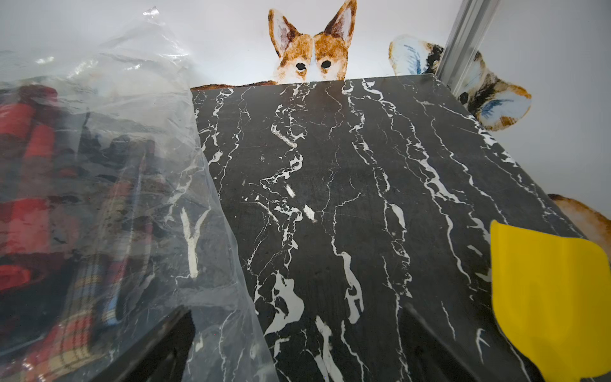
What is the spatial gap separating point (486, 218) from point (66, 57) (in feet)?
2.235

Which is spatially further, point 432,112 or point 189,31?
point 189,31

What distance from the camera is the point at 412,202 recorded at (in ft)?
0.700

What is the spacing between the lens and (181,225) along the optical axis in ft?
0.695

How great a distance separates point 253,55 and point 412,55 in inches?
11.43

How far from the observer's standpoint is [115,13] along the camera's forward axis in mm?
347

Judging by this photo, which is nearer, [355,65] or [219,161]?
[219,161]

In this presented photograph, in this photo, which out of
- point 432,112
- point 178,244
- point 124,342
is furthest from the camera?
point 432,112

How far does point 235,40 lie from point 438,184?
1.256ft

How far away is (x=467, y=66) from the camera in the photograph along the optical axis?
0.366 meters

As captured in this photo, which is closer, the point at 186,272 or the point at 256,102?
the point at 186,272

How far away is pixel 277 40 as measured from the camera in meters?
0.374

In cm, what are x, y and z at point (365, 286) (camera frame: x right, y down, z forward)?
(5.5, 6.8, 16.8)

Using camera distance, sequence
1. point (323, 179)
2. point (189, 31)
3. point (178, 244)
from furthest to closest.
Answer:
point (189, 31) → point (323, 179) → point (178, 244)

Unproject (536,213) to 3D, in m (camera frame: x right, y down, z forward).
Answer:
(0.223, 0.017, 0.198)

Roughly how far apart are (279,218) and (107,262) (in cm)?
14.8

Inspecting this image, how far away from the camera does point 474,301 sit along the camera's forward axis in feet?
0.514

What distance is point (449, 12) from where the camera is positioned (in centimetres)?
34.5

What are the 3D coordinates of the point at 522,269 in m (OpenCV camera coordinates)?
(0.165, 0.051, 0.156)

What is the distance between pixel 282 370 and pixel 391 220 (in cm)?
14.5

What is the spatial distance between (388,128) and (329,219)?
163 millimetres

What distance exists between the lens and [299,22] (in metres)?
0.356

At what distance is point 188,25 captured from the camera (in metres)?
0.360
